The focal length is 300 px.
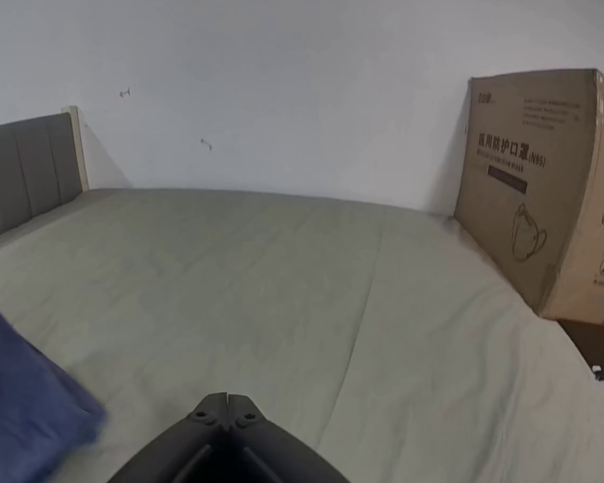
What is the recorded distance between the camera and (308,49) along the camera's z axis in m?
0.893

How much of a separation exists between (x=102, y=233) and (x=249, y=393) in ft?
1.967

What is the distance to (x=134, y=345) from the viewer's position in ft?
1.102

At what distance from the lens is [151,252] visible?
576 mm

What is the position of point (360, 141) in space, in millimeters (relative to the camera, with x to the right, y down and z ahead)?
(208, -339, 1007)

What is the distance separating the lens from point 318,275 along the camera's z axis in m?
0.558

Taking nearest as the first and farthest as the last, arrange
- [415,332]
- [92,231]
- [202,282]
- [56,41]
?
1. [415,332]
2. [202,282]
3. [92,231]
4. [56,41]

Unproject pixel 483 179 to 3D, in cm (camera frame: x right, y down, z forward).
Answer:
(57.5, -19.8, 85.4)

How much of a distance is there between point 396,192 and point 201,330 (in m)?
0.883

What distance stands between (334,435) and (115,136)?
1.257 meters

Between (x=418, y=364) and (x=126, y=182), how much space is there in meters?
1.218

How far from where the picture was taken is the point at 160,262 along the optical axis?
54.6 centimetres

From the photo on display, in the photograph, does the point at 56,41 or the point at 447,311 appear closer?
the point at 447,311

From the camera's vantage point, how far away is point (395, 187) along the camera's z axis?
1060 millimetres

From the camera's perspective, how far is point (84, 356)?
0.299 m

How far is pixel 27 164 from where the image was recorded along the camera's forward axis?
73.1cm

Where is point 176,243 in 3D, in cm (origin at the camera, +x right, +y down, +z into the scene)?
(-27.3, 0.3, 62.6)

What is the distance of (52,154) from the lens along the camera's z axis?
85.2 cm

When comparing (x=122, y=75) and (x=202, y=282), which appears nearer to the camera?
(x=202, y=282)

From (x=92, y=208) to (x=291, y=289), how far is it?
77.5 centimetres

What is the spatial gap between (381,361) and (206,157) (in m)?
0.941

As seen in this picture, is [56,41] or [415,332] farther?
[56,41]

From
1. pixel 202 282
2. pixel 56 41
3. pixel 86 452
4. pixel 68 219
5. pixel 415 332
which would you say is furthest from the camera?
pixel 56 41
